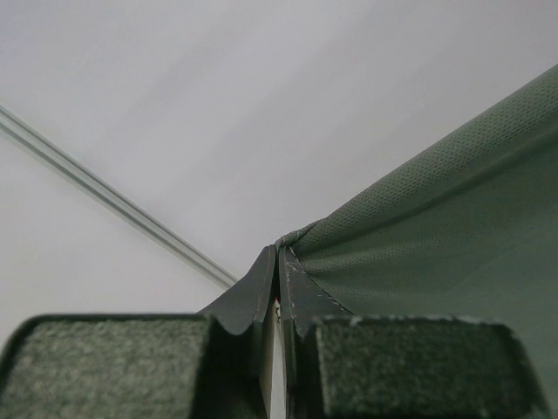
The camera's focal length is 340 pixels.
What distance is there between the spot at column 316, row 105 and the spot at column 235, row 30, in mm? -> 197 mm
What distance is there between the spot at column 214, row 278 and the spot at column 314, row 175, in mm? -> 337 mm
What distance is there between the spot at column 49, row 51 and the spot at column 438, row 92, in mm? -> 713 mm
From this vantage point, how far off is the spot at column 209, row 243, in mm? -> 796 mm
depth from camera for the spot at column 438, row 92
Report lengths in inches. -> 27.4 in
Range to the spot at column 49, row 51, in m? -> 0.548 m
